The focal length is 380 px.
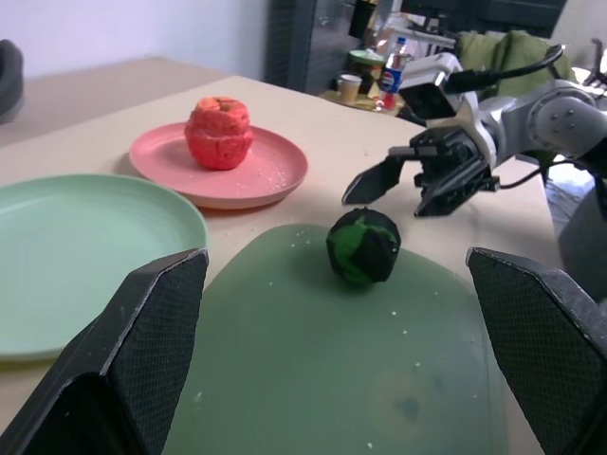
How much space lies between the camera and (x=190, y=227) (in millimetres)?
307

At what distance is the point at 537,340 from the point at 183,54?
3.055 ft

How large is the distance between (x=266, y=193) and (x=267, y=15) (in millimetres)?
911

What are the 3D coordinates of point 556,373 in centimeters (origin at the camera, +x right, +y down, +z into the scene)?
(4.6, 2.6, 6.7)

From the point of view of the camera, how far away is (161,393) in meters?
0.070

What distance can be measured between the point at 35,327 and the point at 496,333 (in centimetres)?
24.8

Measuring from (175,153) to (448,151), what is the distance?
291 mm

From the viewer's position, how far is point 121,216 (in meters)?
0.319

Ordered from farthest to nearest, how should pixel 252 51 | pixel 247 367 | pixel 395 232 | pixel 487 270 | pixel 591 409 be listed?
pixel 252 51 → pixel 395 232 → pixel 247 367 → pixel 487 270 → pixel 591 409

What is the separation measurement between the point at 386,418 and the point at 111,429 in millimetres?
185

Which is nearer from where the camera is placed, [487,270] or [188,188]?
[487,270]

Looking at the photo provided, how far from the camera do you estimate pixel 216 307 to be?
0.847 feet

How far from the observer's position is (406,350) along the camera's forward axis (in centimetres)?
25.1

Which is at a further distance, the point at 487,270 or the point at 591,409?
the point at 487,270

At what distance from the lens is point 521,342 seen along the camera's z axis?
0.256ft

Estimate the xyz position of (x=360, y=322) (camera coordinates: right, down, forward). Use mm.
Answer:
(40, 66, 265)

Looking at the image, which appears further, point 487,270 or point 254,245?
point 254,245

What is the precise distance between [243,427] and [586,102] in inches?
14.54

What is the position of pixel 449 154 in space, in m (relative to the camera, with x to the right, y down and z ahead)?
(0.124, -0.064, 0.319)

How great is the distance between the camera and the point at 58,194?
1.050 feet

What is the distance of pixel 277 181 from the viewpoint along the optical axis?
41.9 cm

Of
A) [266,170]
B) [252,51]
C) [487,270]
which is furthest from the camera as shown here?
[252,51]

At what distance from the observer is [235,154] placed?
0.407 metres
